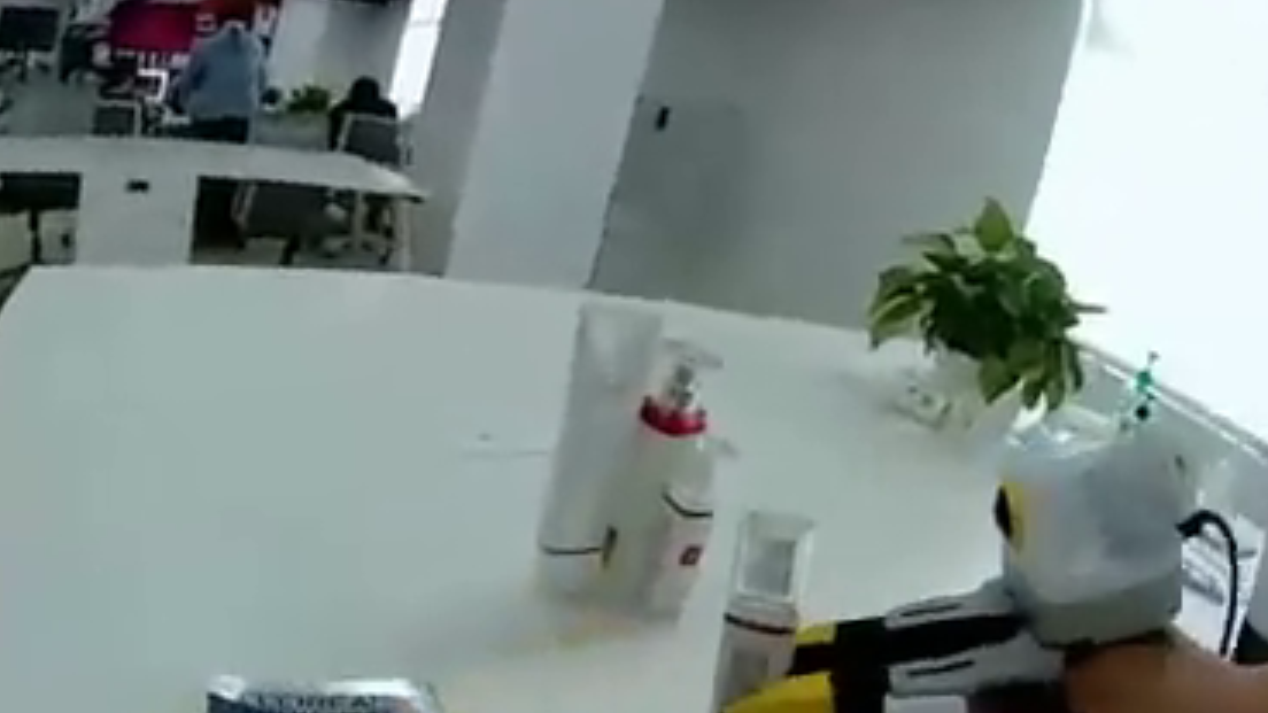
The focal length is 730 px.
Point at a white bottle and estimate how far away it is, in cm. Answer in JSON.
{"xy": [666, 487], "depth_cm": 43.3}
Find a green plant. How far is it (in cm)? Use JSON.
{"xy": [980, 294], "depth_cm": 97.0}
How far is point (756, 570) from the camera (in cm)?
27.5
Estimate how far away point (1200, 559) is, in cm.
77.9
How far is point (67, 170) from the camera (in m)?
1.693
